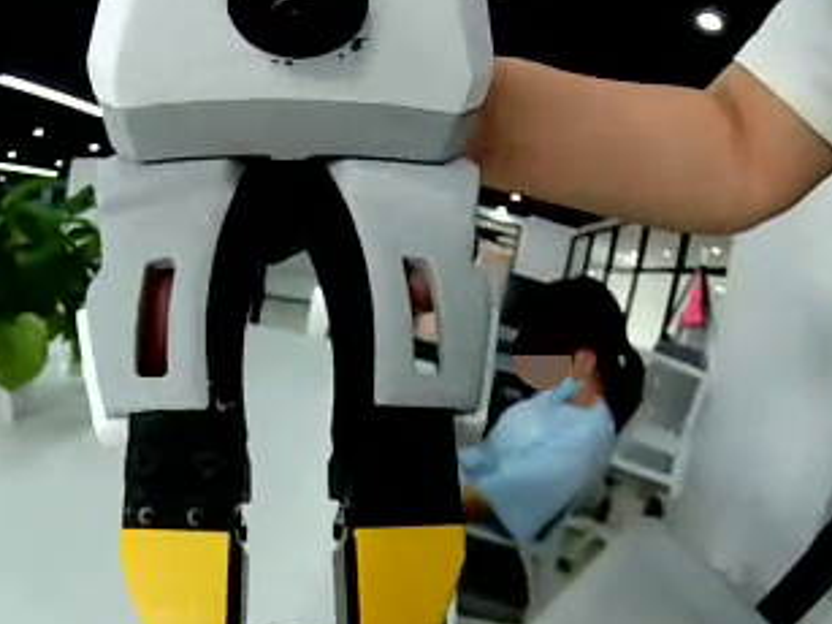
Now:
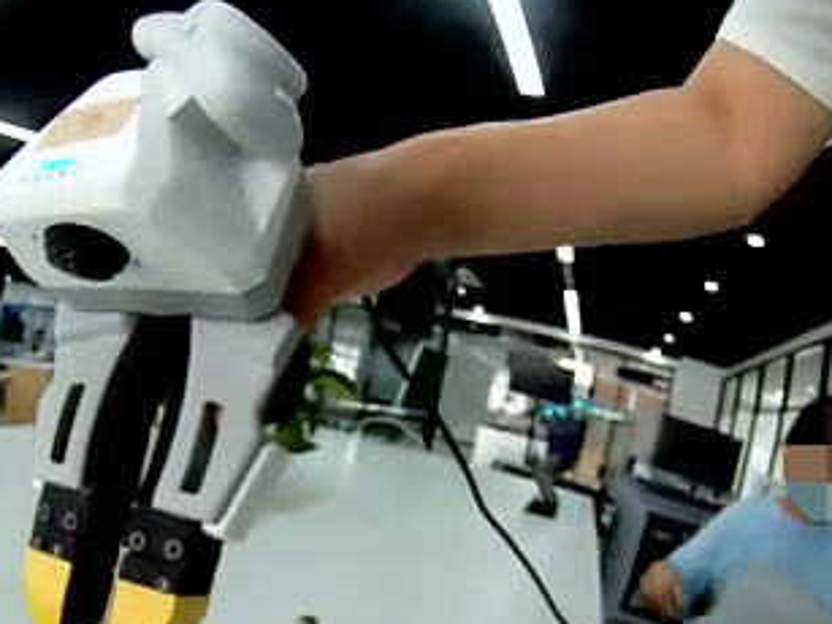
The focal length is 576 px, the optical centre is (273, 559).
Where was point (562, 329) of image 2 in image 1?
hidden
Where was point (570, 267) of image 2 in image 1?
hidden
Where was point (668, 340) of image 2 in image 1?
[515, 199]
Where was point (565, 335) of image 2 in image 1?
hidden
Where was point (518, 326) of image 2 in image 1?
hidden
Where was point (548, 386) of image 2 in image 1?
hidden
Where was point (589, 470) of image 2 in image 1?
hidden
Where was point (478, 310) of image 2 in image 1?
hidden
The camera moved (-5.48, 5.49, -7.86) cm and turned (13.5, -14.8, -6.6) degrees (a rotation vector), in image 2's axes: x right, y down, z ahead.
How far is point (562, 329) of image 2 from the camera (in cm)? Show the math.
Same point in image 1: hidden, so can't triangulate
Depth ≈ 556.5 cm
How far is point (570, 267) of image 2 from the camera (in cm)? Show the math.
Same point in image 1: hidden, so can't triangulate
Depth ≈ 466.6 cm
